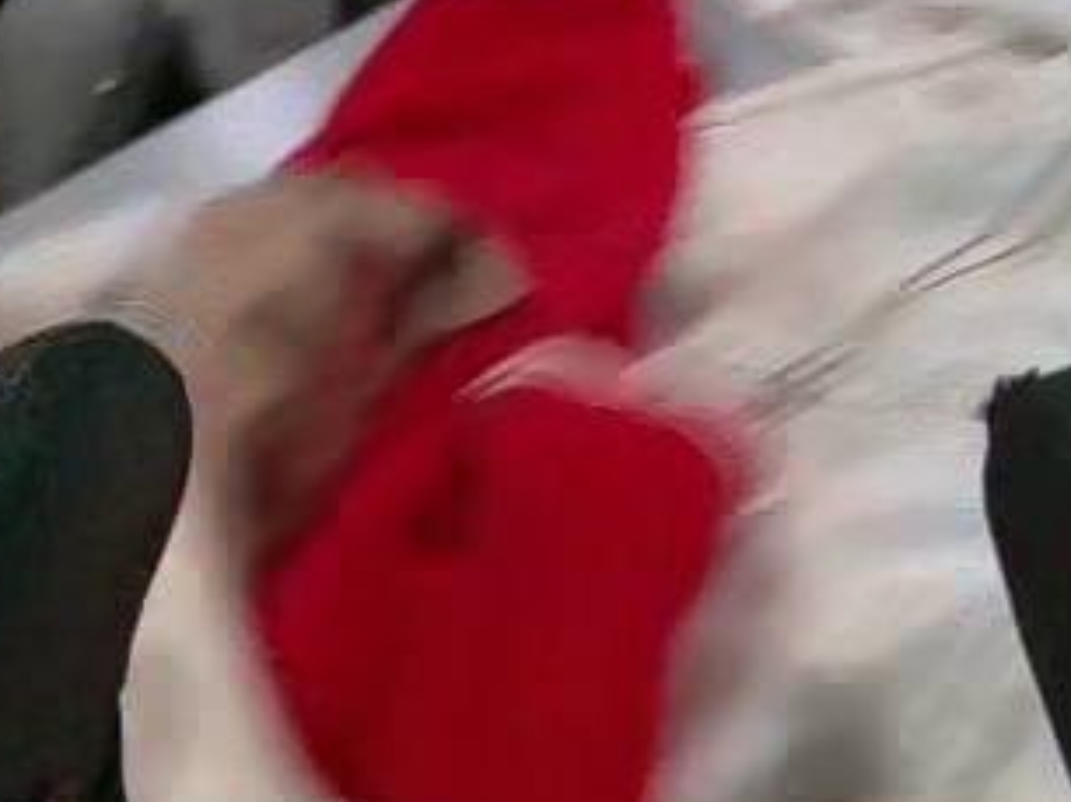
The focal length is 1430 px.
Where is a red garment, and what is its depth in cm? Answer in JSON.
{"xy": [470, 614], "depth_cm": 15.4}
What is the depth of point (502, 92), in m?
0.380
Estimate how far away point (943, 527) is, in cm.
15.9
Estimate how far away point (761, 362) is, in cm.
21.2
